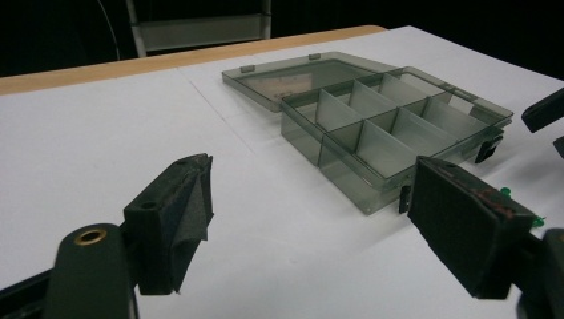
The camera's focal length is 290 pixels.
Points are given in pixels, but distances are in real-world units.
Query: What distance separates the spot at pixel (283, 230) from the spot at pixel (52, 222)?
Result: 16.2 centimetres
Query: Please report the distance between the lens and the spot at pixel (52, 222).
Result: 20.0 centimetres
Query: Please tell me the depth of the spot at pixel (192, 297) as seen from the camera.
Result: 16.9 centimetres
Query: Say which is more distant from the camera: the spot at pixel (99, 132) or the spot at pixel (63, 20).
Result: the spot at pixel (63, 20)
